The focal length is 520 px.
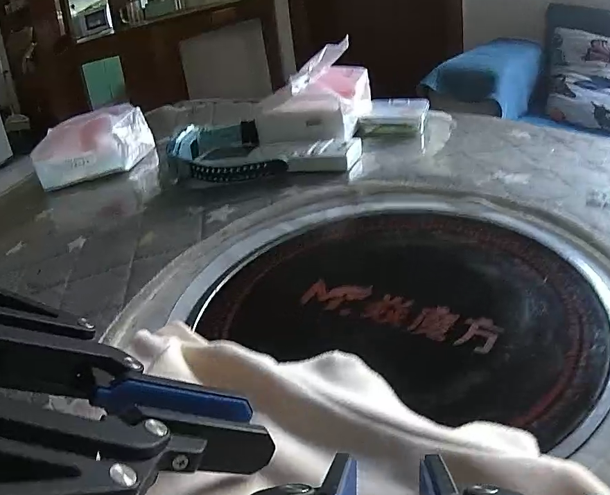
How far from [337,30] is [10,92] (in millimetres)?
3236

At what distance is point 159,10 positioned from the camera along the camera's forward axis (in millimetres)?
2495

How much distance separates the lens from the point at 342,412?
0.620ft

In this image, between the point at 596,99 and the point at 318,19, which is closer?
the point at 596,99

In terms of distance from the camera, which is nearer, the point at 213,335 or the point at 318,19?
the point at 213,335

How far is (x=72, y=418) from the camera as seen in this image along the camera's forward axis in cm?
12.3

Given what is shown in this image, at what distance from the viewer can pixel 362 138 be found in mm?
503

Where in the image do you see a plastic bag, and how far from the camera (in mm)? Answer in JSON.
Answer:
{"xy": [92, 147], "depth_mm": 534}

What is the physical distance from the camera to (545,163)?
41.0 centimetres

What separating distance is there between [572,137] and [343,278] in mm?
317

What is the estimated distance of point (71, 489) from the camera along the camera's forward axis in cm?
9.7

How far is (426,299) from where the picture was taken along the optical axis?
278 millimetres

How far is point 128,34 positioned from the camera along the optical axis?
2.067 meters

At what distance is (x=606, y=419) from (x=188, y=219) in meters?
0.332

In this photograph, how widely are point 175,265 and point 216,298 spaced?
0.055 metres

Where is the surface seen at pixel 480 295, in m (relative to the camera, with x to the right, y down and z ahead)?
(0.097, 0.026, 0.273)

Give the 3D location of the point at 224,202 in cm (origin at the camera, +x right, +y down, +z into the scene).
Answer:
(-6.6, -3.8, 42.4)

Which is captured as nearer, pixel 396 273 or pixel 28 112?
pixel 396 273
